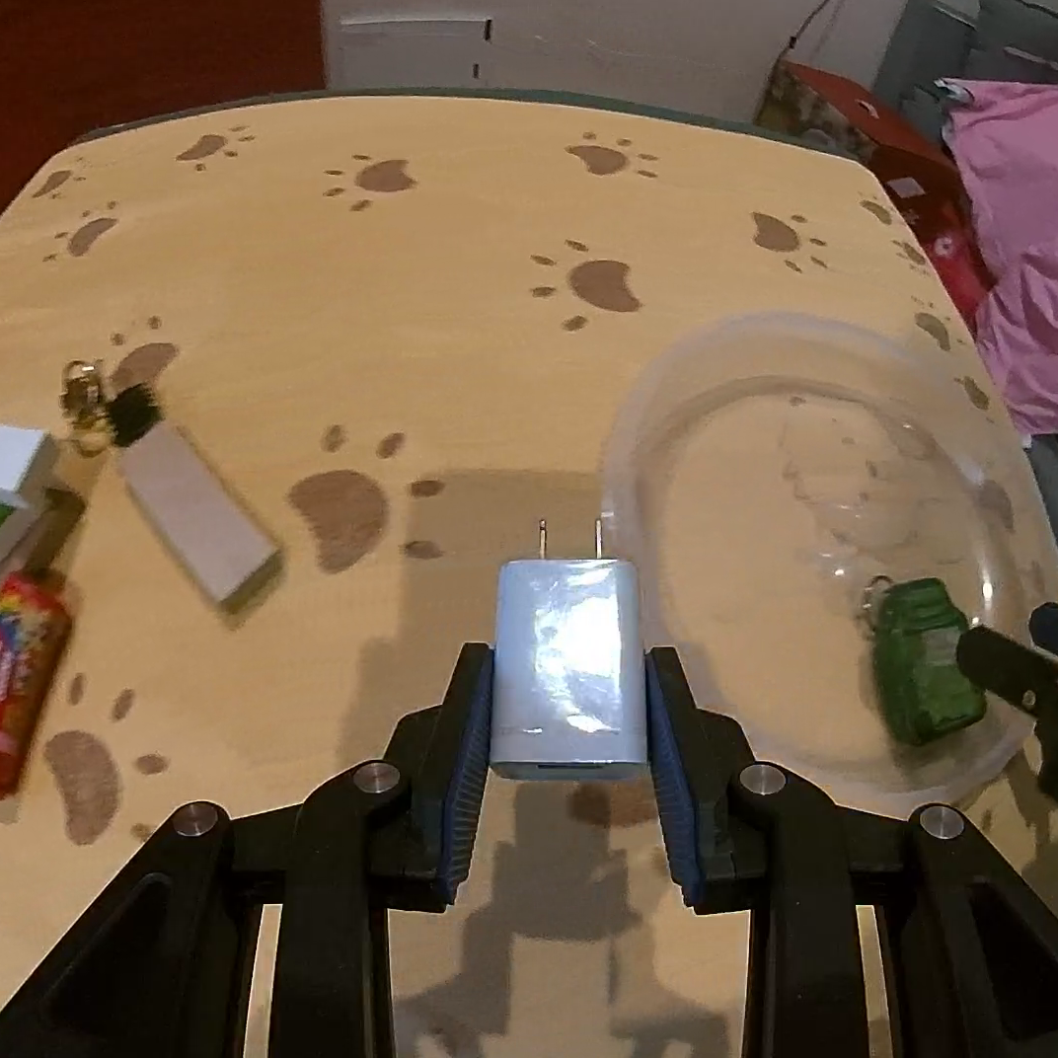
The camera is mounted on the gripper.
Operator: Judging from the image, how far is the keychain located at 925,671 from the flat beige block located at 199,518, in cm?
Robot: 28.5
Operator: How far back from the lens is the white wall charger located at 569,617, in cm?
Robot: 11.6
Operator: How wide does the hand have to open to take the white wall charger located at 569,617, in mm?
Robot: 28
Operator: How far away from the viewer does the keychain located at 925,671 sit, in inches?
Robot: 7.9
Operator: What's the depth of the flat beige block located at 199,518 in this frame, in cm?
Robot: 20.2
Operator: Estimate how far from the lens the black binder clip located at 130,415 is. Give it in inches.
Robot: 8.4
